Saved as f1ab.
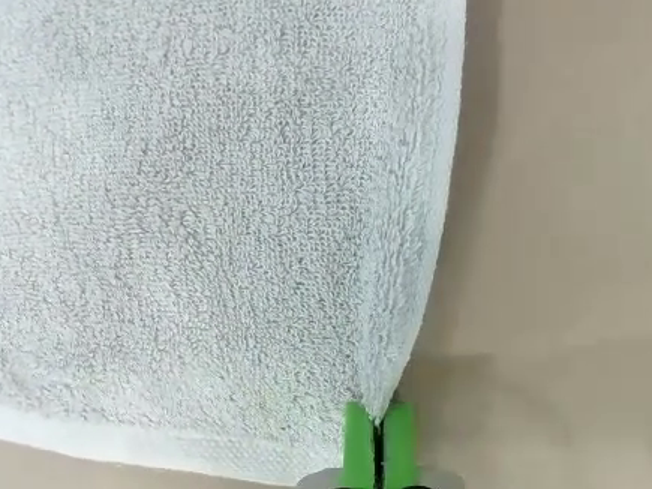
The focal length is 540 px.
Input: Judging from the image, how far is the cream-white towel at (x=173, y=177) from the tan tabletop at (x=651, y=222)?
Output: approx. 13.4 centimeters
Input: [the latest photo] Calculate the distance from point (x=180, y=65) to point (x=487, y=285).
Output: approx. 10.3 centimeters
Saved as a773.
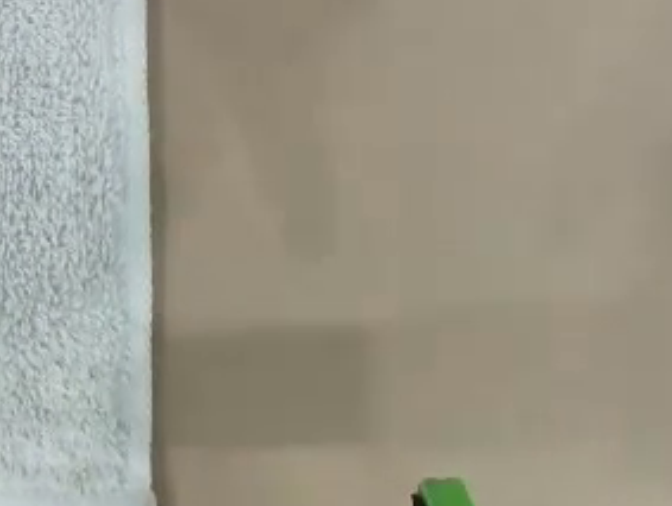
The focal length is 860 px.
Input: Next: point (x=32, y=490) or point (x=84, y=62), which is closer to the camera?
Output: point (x=84, y=62)
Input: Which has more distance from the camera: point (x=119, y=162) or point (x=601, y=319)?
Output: point (x=601, y=319)
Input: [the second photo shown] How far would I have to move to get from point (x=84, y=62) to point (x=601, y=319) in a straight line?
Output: approx. 12.5 centimeters
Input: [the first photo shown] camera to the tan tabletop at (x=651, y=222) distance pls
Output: approx. 13.2 centimeters
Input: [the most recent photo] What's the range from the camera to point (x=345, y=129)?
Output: approx. 17.0 centimeters
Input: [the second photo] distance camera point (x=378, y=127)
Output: approx. 17.1 centimeters
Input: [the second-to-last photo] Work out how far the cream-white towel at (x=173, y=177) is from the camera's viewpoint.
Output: approx. 14.9 centimeters
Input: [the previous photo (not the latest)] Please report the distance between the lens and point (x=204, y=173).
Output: approx. 14.7 centimeters
